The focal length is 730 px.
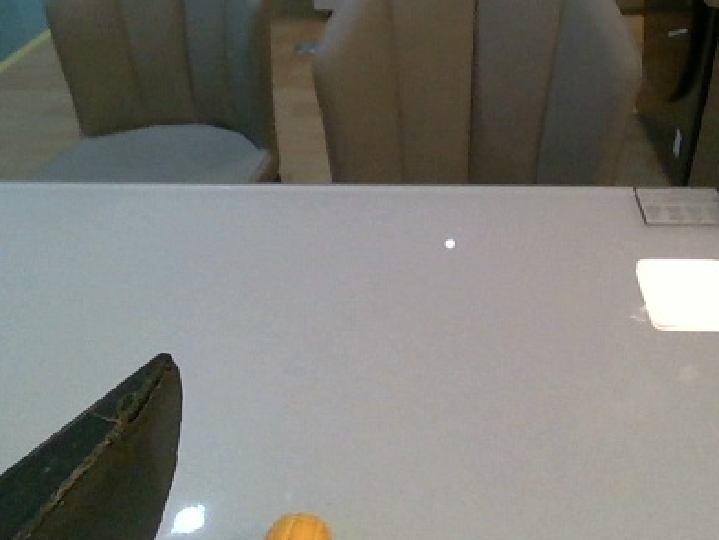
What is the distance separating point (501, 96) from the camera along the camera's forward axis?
1.026 metres

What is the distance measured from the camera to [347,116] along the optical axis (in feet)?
3.288

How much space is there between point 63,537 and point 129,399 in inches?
0.72

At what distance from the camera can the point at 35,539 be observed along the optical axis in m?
0.072

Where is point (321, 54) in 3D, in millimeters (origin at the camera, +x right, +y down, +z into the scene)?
(-50, -293, 981)

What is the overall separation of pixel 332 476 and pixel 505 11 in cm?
72.7

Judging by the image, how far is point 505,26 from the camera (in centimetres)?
99.5

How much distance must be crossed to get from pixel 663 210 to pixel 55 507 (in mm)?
798

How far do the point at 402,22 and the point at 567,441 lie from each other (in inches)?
26.32

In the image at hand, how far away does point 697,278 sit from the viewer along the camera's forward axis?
67.7 cm

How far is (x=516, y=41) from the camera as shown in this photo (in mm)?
996

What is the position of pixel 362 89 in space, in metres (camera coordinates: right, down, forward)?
(0.004, -0.250, 1.001)

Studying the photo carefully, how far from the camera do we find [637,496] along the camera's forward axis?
0.489 meters

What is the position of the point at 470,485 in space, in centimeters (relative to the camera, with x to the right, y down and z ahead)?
(7.6, 14.7, 50.4)

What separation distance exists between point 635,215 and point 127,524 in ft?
2.524

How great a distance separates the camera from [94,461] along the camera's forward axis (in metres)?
0.081

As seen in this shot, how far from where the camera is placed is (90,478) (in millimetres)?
80
